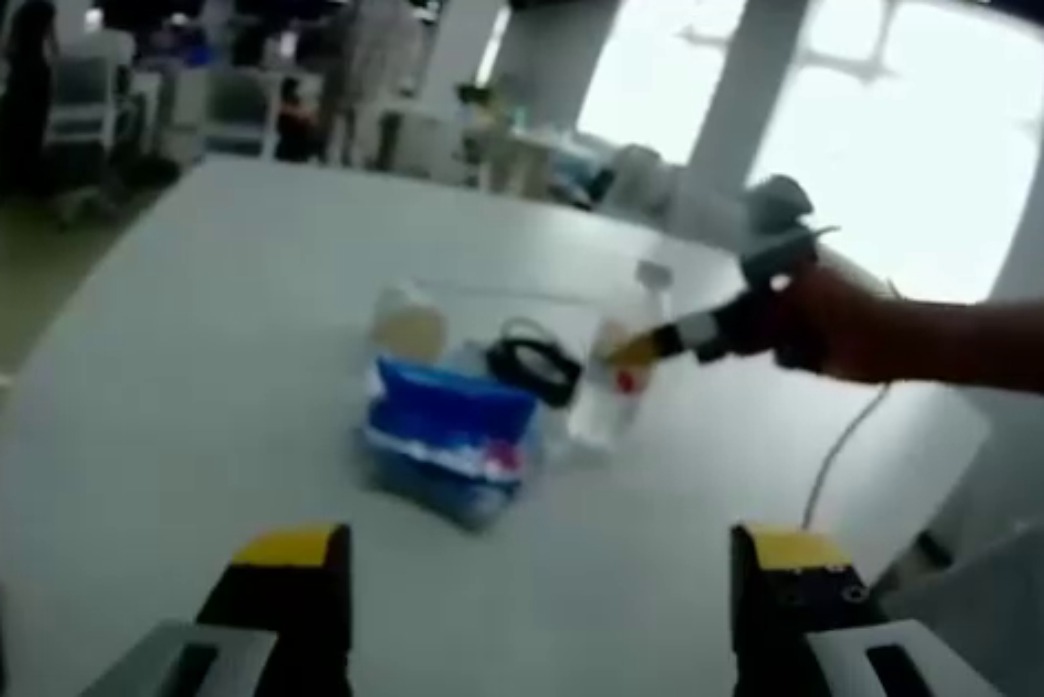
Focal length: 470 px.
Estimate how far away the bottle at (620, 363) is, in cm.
40.7
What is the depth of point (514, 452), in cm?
34.8
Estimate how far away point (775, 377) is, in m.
0.725
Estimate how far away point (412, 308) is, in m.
0.408
